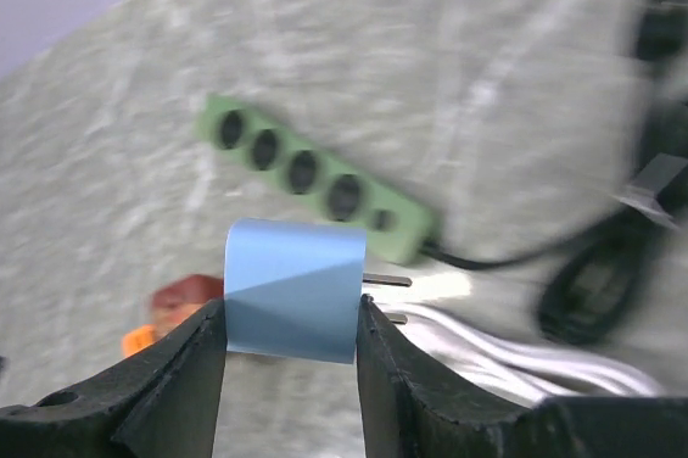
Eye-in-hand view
<question>Jaw opening for the green power strip at <337, 189>, in cm? Answer in a sentence.</question>
<answer>The real-world width of the green power strip at <337, 189> is close to 4.5 cm.</answer>
<question>How far off is the green power strip at <337, 189> from whoever took this picture, in cm? Answer in a sentence.</question>
<answer>The range from the camera to the green power strip at <337, 189> is 36.3 cm.</answer>
